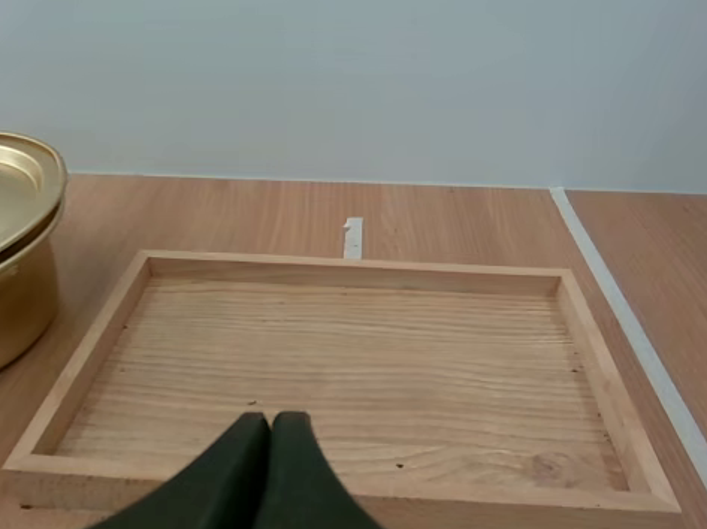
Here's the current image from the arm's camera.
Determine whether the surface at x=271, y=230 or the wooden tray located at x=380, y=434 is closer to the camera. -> the wooden tray located at x=380, y=434
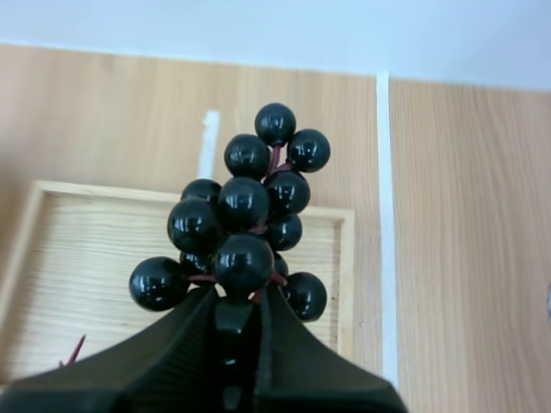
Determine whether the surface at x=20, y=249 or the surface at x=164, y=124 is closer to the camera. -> the surface at x=20, y=249
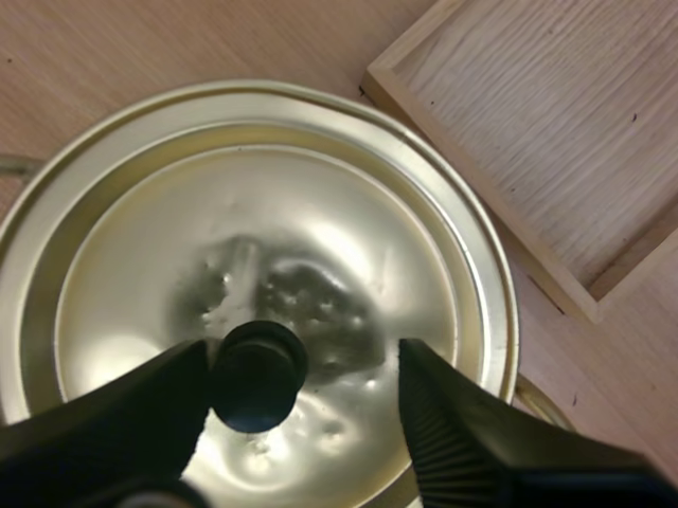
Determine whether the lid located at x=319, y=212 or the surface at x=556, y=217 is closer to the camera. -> the lid located at x=319, y=212
